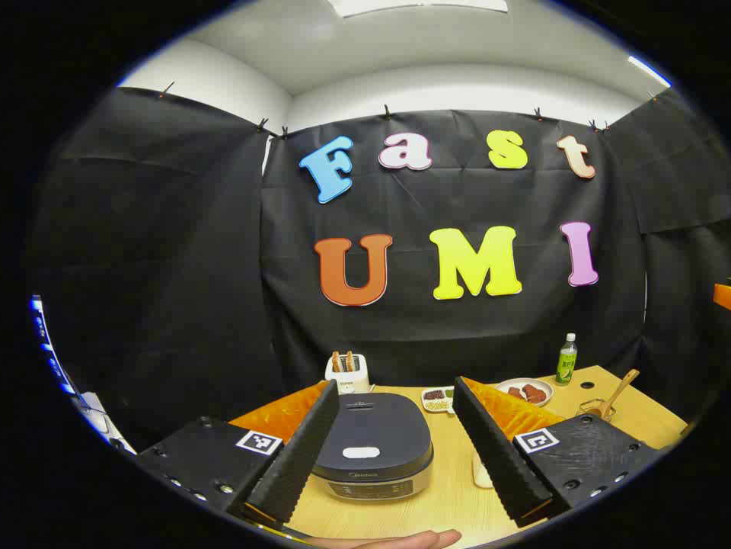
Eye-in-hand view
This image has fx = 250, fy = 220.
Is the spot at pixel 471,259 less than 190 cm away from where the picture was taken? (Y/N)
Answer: Y
